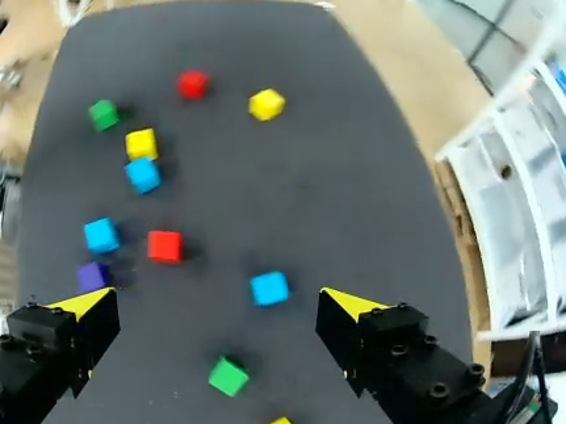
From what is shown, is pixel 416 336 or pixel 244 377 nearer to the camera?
pixel 416 336

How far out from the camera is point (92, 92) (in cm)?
34.5

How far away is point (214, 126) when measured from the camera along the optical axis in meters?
0.376

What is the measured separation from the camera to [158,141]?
1.135 feet

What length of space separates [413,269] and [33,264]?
20.73 inches

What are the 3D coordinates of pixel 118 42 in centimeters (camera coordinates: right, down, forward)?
(-30.4, -33.2, 39.5)

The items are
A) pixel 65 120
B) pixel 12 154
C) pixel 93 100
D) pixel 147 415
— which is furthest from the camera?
pixel 12 154

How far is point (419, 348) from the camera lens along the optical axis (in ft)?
0.223

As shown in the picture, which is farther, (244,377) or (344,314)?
(244,377)

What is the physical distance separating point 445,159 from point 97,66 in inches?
68.80

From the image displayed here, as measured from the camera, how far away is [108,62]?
0.373 meters

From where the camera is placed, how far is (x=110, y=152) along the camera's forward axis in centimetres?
32.2

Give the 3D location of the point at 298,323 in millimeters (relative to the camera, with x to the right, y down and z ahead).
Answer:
(23, 133, 314)

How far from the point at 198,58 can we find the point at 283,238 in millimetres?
342

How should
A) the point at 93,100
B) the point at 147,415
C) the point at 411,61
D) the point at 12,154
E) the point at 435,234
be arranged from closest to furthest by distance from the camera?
the point at 147,415, the point at 93,100, the point at 435,234, the point at 12,154, the point at 411,61

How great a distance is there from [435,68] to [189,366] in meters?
2.698

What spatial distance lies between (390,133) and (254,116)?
248mm

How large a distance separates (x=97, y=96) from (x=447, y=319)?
2.197ft

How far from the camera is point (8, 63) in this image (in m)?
1.018

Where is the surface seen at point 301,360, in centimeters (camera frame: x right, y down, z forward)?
(2.9, 17.7, 29.9)

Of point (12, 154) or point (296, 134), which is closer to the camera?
point (296, 134)

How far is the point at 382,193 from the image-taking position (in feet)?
1.346

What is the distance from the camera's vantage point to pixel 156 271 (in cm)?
29.1
